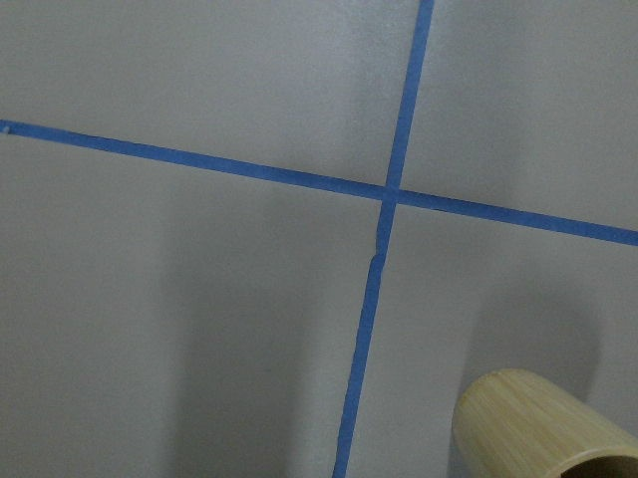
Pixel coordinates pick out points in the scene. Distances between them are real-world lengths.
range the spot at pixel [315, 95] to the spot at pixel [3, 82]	23.1 centimetres
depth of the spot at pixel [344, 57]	32.6 centimetres
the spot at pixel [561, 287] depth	31.7 centimetres
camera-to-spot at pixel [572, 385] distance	31.6 centimetres
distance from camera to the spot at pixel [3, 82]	33.8 centimetres
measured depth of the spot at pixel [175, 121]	33.2 centimetres
